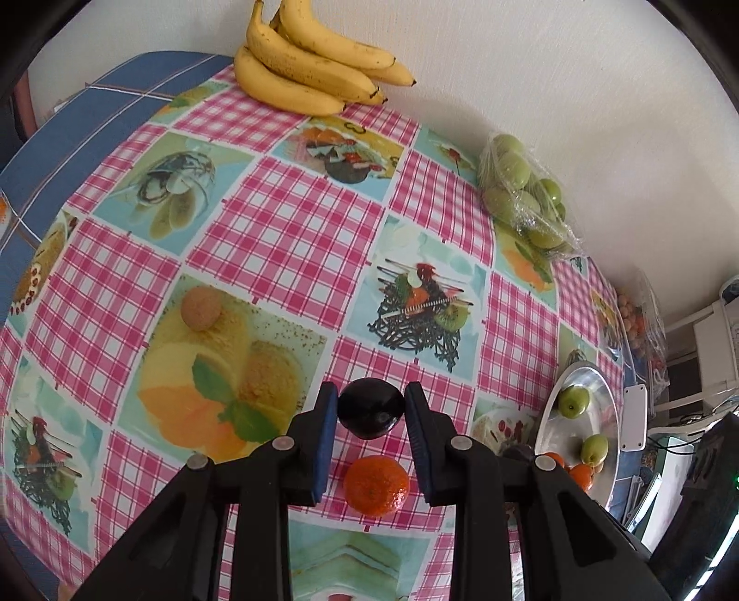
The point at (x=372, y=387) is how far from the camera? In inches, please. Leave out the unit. 4.7
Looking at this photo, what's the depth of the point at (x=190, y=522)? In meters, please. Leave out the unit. 0.042
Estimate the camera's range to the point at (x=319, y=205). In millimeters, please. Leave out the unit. 221
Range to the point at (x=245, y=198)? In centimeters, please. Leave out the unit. 20.0
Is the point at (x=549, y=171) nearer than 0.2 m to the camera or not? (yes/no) No
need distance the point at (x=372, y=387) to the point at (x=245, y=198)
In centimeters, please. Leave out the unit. 18.1
